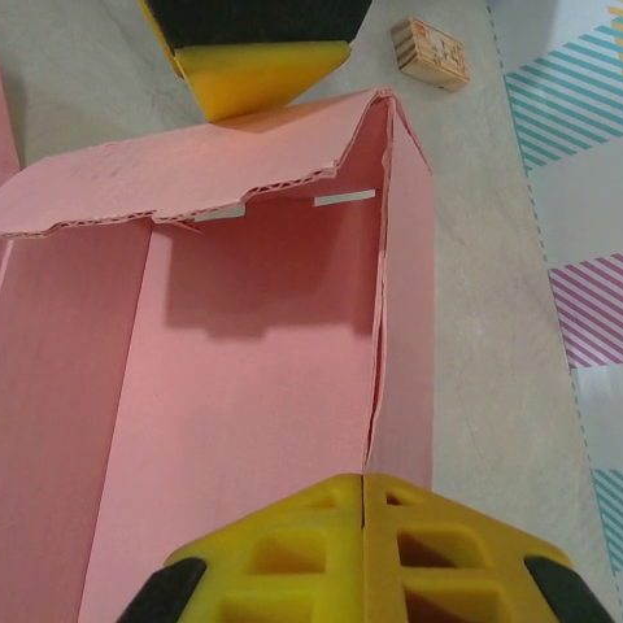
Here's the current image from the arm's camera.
the small wooden block at <431, 57> aperture needed: 34mm
estimated 3D distance, the paper box at <157, 377> to the small wooden block at <431, 57>: 259mm
nearer the camera, the small wooden block at <431, 57> or the paper box at <157, 377>: The paper box
